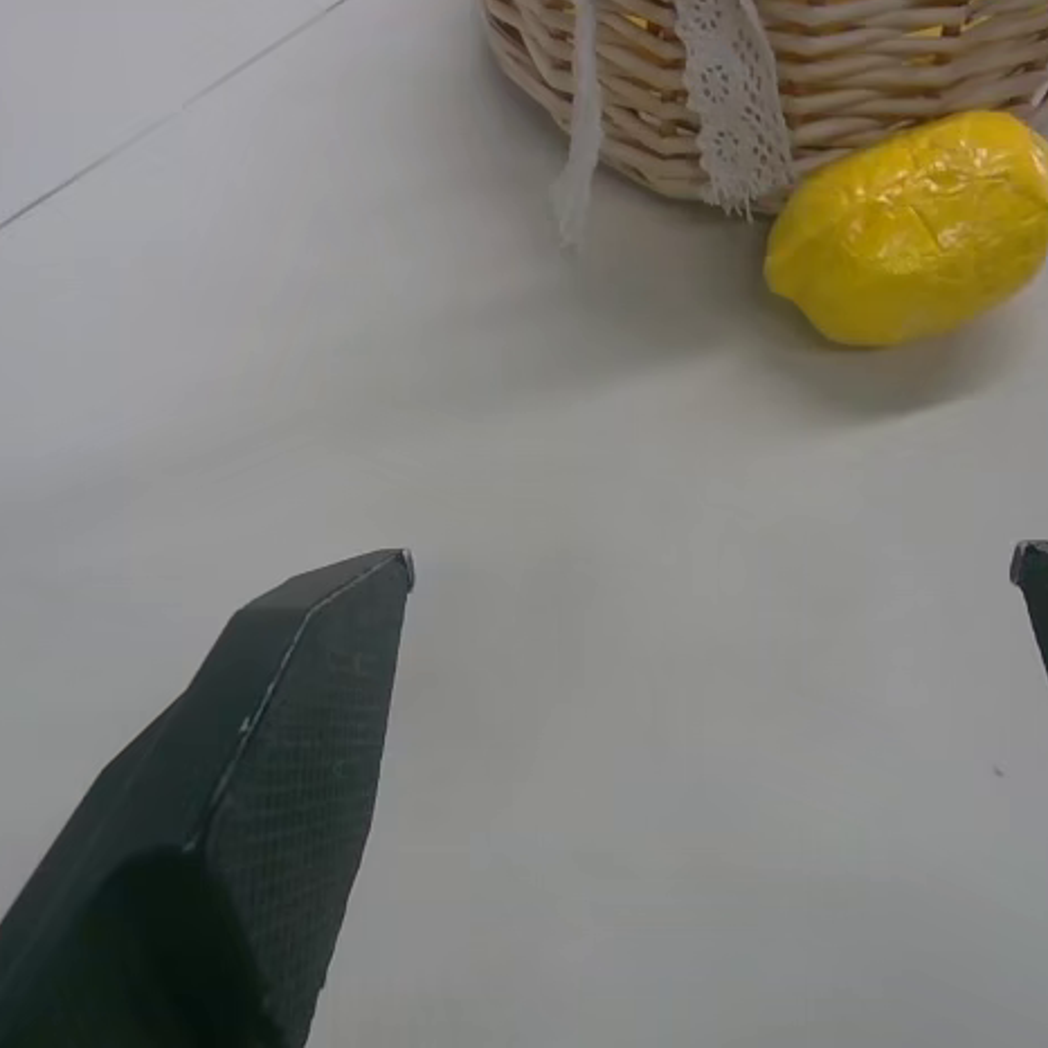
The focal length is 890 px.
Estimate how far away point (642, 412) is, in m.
0.23
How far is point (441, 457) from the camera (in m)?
0.23
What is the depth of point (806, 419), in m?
0.23
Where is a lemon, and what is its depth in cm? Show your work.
Position in the image: (916, 223)
Edges: (879, 144), (958, 326)
Span in the image = √((958 − 879)² + (326 − 144)²) = 198 px
Real span ≈ 4.9 cm
Distance from the camera = focal length × real span ÷ span in the image = 890 × 4.9 ÷ 198 = 22.0 cm
